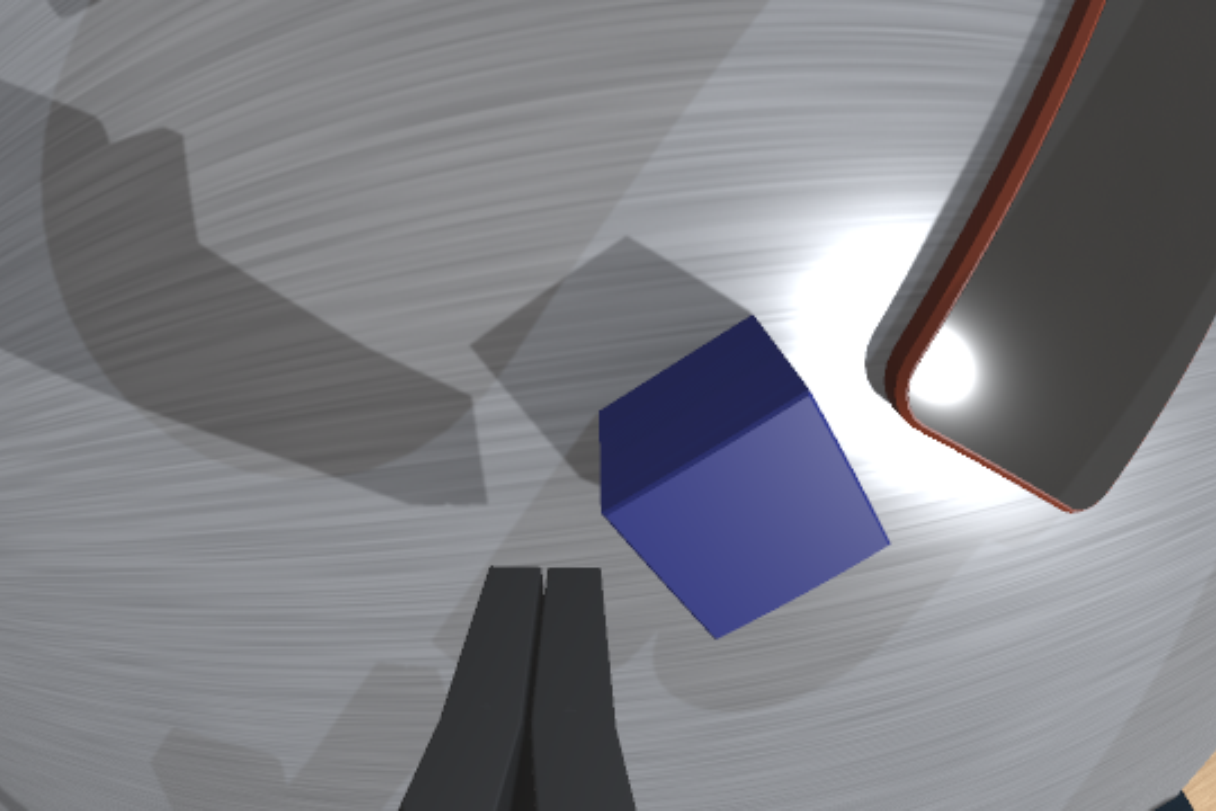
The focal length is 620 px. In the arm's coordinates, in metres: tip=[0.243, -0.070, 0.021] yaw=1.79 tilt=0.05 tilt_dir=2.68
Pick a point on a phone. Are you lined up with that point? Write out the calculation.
Phone: pixel (1104, 239)
Where the gripper would land: (558, 505)
Gap right in the image ≈ 0.102 m
Gap up in the image ≈ 0.058 m
Image right, in the arm's axes = (cos(yaw), sin(yaw)) = (cos(1.79), sin(1.79)) = (-0.217, 0.976)
Image up, in the arm's axes = (-sin(yaw), cos(yaw)) = (-0.976, -0.217)
Move = gap right × image right + gap up × image up = 0.102 × (-0.217, 0.976) + 0.058 × (-0.976, -0.217) = (-0.079, 0.087) m
Target = tip + move = (0.243, -0.070) + (-0.079, 0.087) = (0.164, 0.017) m
Distance to move = √((-0.079)² + 0.087²) = 0.118 m
Lined up (within 0.02 m)? 0.118 ≥ 0.02, so no
